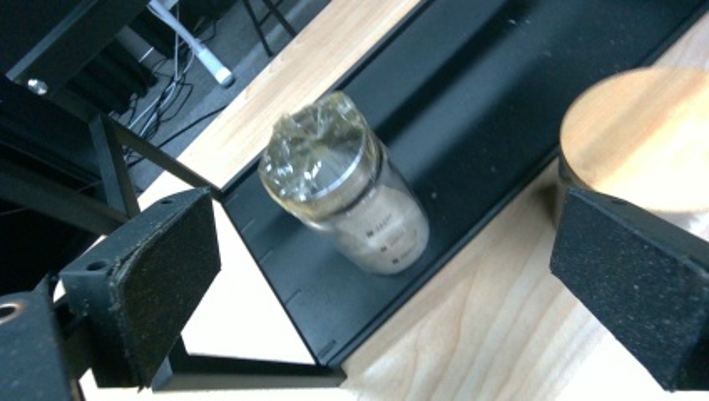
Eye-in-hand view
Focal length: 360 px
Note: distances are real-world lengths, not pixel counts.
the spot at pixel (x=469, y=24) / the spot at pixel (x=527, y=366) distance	26.8 centimetres.
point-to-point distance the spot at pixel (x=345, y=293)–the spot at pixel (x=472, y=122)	15.3 centimetres.
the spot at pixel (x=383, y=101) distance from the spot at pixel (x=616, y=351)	23.6 centimetres.
